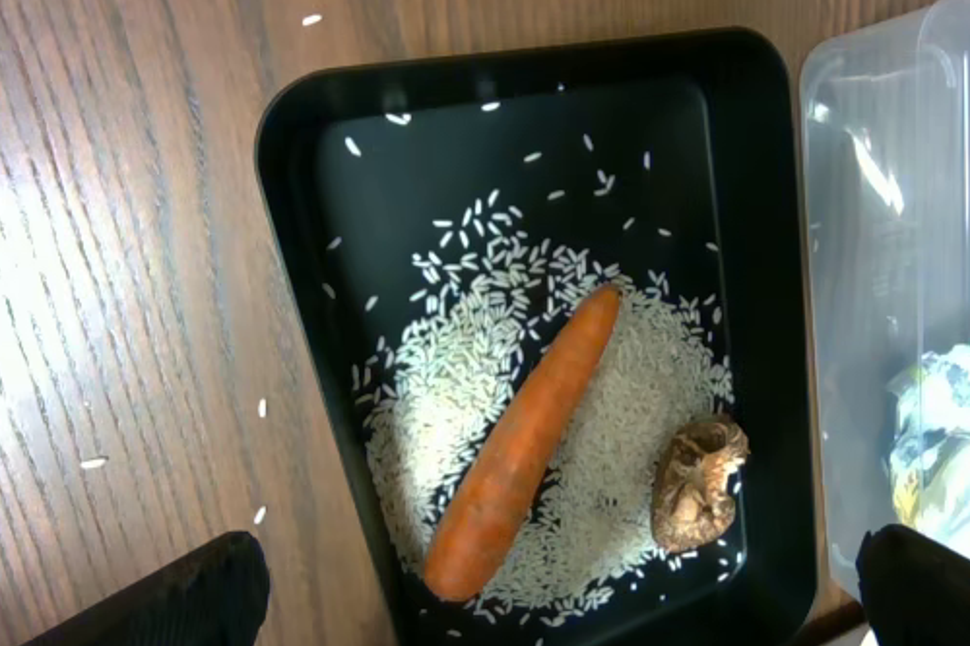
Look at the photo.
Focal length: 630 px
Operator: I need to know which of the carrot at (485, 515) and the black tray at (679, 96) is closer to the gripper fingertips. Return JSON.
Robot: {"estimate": "carrot"}
